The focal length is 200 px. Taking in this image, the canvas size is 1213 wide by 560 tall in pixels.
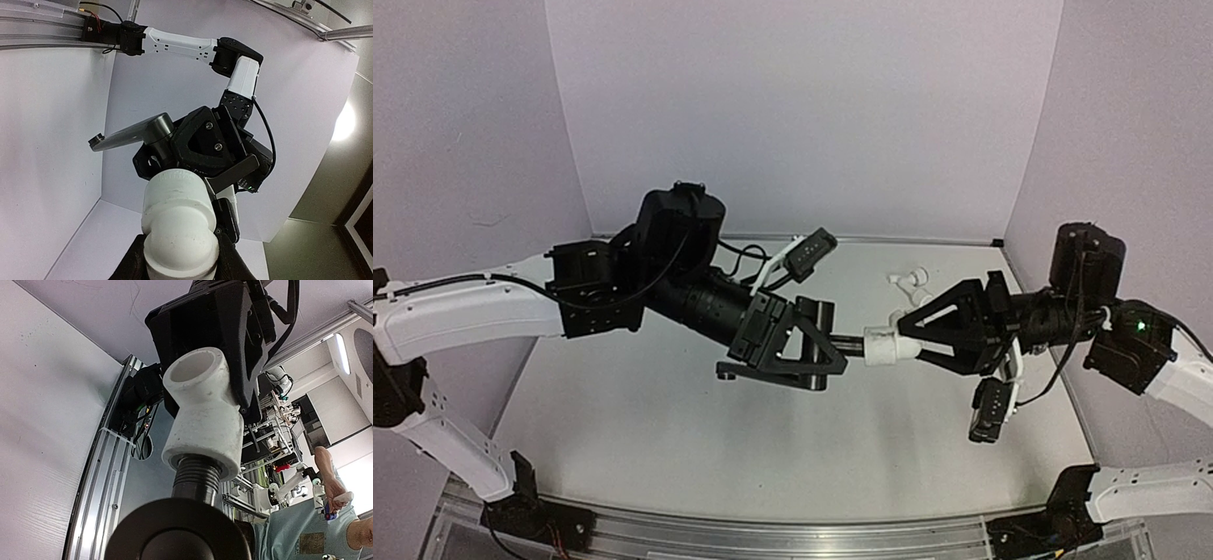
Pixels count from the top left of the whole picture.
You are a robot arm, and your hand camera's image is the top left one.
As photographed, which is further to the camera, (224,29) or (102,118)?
(102,118)

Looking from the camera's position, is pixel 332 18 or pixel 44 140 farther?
pixel 332 18

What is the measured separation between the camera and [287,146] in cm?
76.1

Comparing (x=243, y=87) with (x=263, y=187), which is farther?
(x=263, y=187)

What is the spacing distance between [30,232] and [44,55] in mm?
460

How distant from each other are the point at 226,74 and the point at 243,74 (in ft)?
0.424

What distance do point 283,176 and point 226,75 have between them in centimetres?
55.2

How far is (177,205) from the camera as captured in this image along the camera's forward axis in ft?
0.285

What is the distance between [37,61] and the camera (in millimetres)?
323

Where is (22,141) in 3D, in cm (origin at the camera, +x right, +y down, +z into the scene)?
(-35.0, 0.3, 34.2)

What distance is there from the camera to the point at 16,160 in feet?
1.096

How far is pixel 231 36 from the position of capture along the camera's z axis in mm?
640

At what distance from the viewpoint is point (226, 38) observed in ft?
1.582

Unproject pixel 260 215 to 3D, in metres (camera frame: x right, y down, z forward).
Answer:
(0.393, 0.376, 0.908)

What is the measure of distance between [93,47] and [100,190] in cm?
69.2

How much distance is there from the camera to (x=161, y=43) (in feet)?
1.568

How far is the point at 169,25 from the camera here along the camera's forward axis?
0.652 meters

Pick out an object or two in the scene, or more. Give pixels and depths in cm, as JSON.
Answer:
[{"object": "fitting", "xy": [181, 228], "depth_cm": 7.5}]
